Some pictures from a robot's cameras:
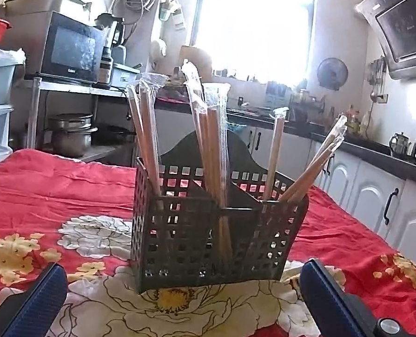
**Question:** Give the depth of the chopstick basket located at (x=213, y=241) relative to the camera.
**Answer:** 26.8 centimeters.

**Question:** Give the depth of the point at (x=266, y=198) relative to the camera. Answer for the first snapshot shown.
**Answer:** 34.5 centimeters.

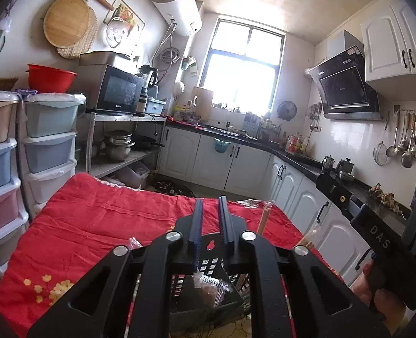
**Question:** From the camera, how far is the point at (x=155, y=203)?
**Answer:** 50.8 centimeters.

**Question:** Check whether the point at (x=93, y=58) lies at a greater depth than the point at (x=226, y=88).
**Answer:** No.

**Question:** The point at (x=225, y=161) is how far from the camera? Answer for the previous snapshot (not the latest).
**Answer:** 24.2 centimeters.

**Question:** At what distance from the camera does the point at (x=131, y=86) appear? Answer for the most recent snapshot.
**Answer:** 93.0 centimeters.

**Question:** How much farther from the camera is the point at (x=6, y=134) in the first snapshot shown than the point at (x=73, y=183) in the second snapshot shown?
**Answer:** 40.4 centimeters.

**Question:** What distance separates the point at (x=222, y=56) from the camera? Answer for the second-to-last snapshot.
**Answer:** 252.3 centimeters.

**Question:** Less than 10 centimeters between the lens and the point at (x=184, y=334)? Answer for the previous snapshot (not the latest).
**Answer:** No.

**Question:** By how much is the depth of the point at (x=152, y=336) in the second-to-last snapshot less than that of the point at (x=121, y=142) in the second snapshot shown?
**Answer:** 89.6 centimeters.

